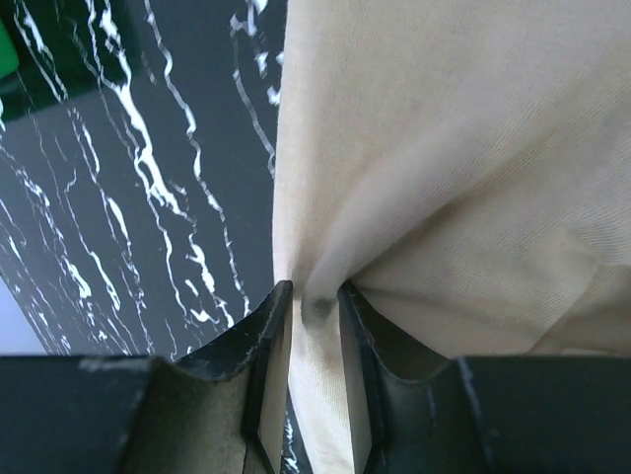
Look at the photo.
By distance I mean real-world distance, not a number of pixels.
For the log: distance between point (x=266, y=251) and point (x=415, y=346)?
9.8cm.
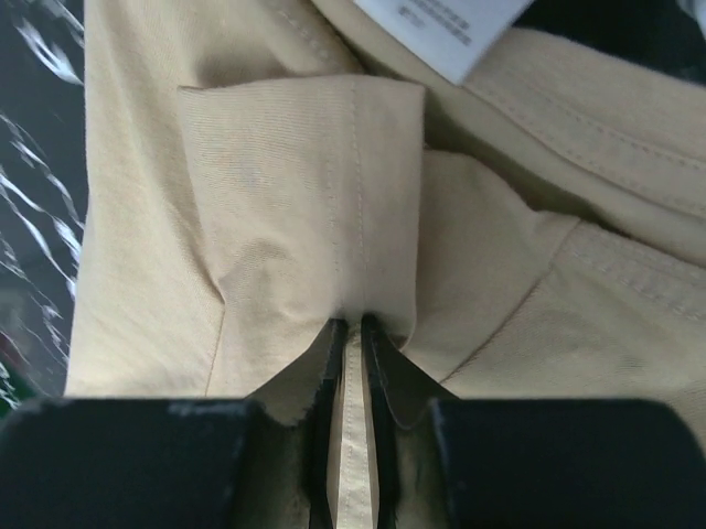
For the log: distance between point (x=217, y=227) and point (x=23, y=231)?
14.3cm.
